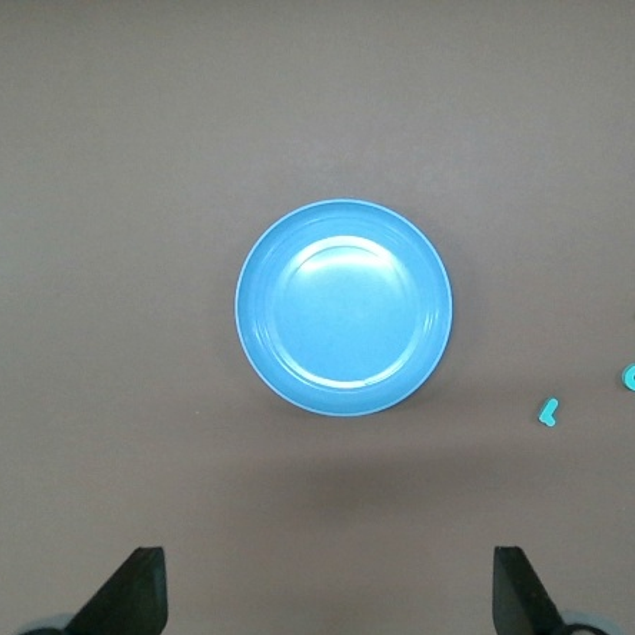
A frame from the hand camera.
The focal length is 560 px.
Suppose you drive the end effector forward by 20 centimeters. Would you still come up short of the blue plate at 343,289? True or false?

true

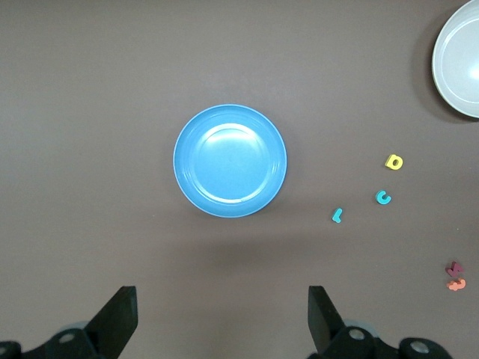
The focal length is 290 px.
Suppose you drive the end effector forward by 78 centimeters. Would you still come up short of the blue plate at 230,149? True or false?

false

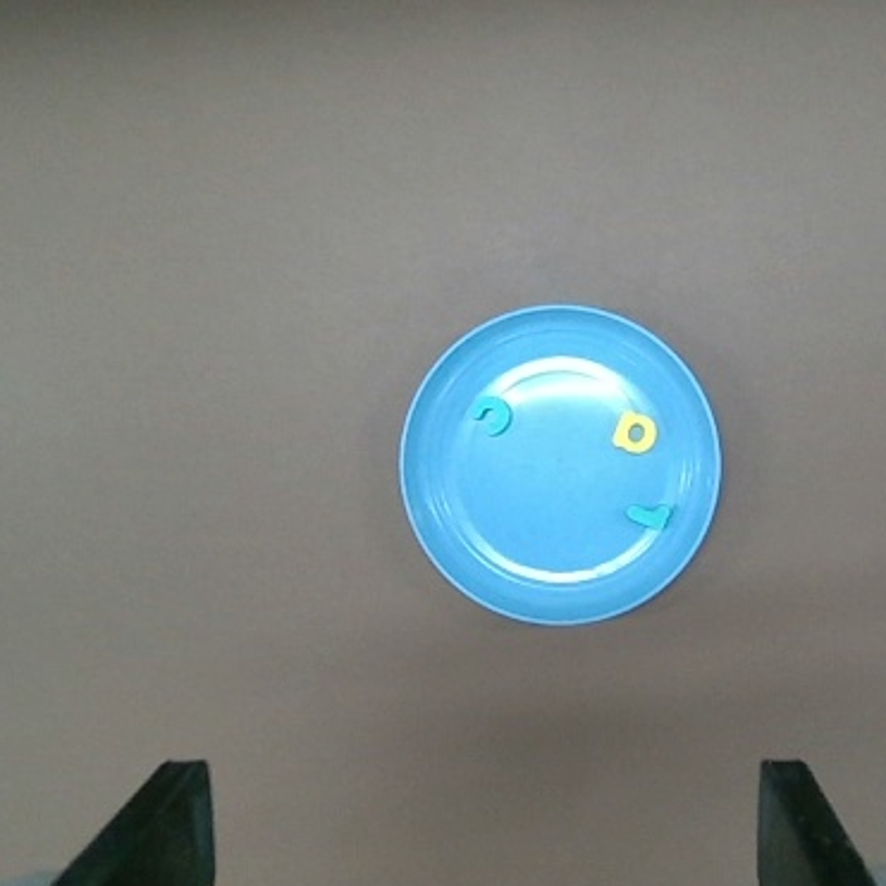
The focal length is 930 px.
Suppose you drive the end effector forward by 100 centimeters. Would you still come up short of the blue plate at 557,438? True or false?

false

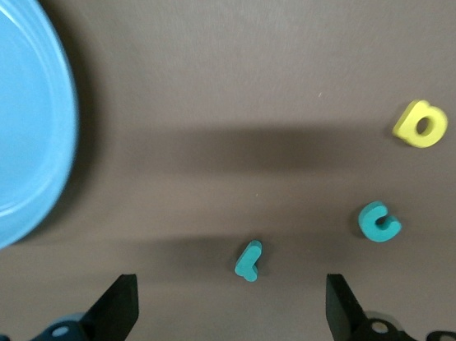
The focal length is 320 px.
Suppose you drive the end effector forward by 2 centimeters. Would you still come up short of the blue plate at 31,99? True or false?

true

